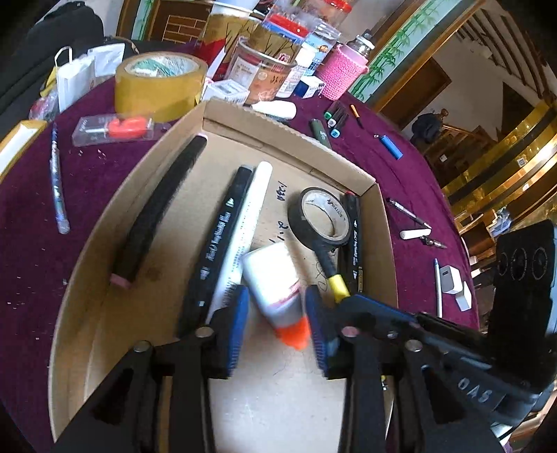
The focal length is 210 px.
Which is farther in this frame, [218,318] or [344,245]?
[344,245]

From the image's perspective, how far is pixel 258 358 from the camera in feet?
0.403

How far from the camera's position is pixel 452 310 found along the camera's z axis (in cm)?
28.5

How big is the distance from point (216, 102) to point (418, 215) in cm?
40.4

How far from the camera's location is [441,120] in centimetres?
214.4

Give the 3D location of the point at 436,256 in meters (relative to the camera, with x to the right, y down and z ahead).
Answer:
(0.310, 0.044, 0.330)

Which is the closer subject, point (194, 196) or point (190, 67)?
point (194, 196)

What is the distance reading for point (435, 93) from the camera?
10.057ft

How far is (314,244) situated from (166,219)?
0.118 meters

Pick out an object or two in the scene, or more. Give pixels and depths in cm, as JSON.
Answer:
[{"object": "glue bottle", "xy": [272, 279], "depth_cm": 12.1}]

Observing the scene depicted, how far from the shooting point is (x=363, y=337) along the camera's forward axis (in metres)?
0.074

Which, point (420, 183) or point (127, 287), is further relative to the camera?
point (420, 183)

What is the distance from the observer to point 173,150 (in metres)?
0.148

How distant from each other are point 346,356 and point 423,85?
548.4 cm

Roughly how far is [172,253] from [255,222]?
0.063m

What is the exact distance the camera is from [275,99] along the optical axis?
0.990 feet

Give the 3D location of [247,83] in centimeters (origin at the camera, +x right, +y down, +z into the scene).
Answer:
(-3.8, -19.0, 21.9)

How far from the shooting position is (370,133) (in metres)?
0.450
